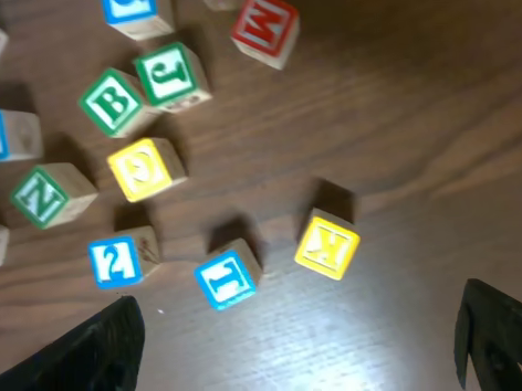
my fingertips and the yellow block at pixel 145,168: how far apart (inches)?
My estimate: 6.1 in.
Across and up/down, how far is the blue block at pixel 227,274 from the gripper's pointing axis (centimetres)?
The alignment correction needed for the blue block at pixel 227,274 in the gripper's own frame is 4.0 cm left and 6.5 cm down.
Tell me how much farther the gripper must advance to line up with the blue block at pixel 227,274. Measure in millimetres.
Roughly 104 mm.
